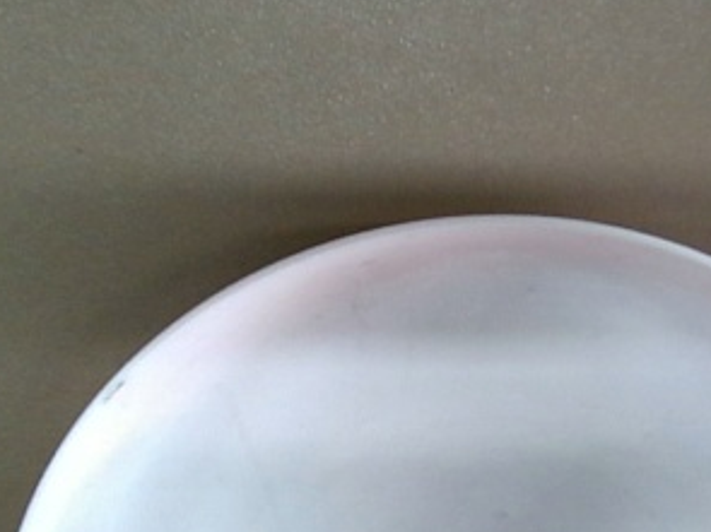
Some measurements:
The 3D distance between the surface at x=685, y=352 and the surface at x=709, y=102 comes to 5 centimetres.
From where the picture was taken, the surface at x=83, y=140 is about 18 centimetres away.
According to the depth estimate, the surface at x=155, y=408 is 18 centimetres from the camera.
